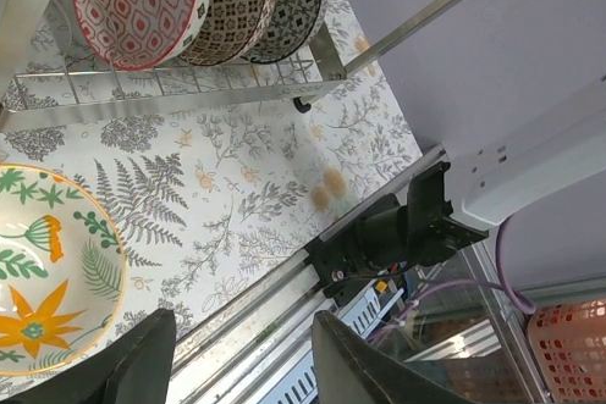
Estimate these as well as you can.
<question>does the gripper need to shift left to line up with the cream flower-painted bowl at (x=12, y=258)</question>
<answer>yes</answer>
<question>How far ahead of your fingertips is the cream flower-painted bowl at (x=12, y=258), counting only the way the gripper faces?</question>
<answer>11.8 centimetres</answer>
